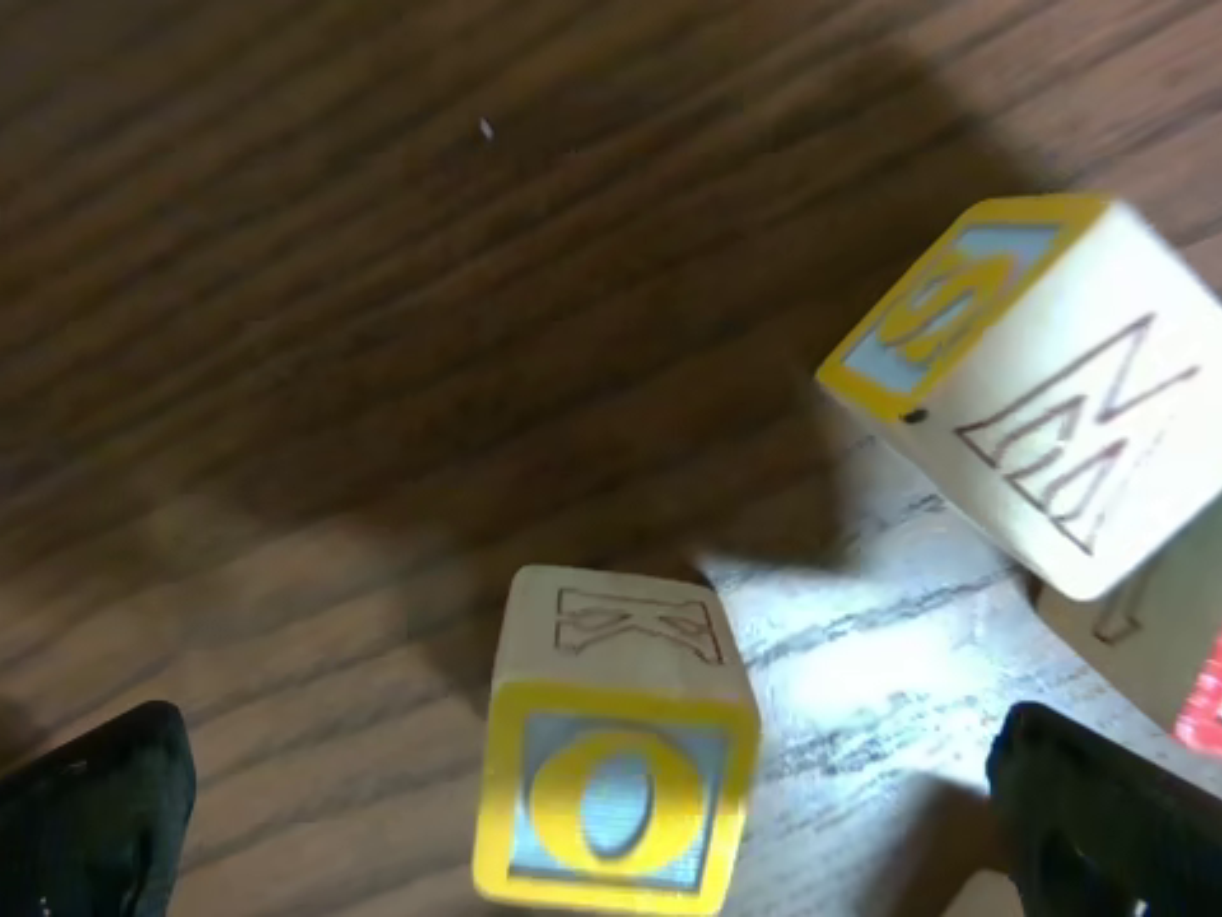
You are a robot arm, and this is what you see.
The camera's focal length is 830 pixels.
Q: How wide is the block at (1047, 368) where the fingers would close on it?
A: 0.04 m.
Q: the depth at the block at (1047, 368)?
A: 0.08 m.
